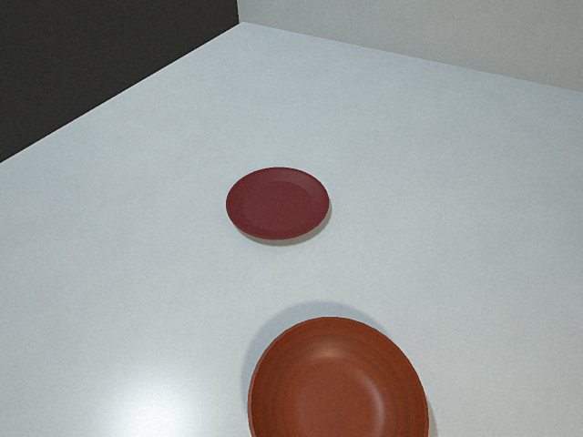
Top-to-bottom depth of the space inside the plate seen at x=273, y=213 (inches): 0.3
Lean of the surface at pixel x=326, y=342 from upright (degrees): 47
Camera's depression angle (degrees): 47
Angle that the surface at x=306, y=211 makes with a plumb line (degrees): 88
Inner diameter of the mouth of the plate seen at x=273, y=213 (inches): 5.1
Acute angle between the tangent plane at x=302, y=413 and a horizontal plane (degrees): 0
